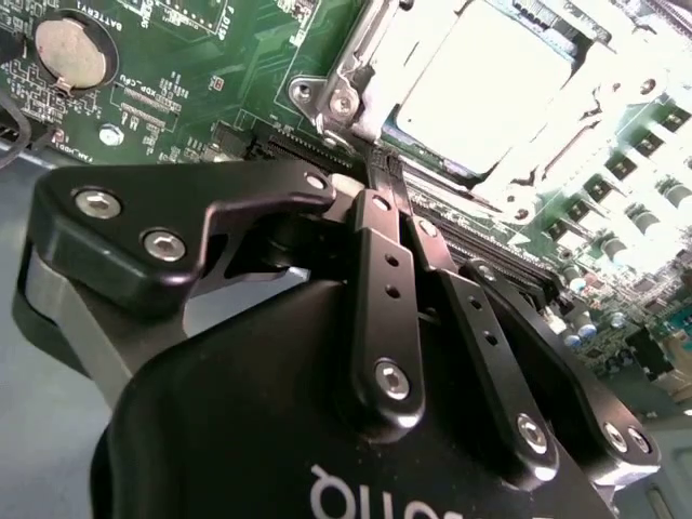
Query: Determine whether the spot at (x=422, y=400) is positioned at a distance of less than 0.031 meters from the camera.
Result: No.
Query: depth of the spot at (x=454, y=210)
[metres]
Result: Its depth is about 0.17 meters.
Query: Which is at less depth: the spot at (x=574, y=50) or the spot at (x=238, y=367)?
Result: It's the spot at (x=238, y=367).
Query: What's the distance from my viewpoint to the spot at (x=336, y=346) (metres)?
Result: 0.08 meters or so.
